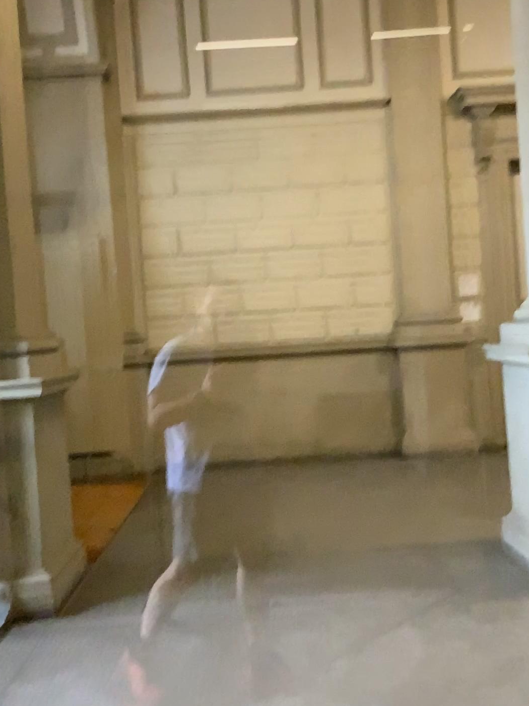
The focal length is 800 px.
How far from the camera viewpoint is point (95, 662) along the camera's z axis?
3.80 meters

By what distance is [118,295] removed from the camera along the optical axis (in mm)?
1609

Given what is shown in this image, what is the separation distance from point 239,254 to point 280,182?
16 centimetres

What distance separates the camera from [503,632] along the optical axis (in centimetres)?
378

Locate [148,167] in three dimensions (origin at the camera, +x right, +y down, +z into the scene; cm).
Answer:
(-23, -36, 157)

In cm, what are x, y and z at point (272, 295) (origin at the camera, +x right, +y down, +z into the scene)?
(2, -11, 159)

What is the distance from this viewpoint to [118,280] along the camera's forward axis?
160 cm

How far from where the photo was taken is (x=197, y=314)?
1.59 metres

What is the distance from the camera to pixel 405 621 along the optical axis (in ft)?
13.0

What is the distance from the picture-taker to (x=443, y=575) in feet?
14.8

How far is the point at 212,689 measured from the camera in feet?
11.3

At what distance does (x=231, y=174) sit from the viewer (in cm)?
156

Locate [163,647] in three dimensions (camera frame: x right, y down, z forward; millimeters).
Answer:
(-489, 1424, 3922)
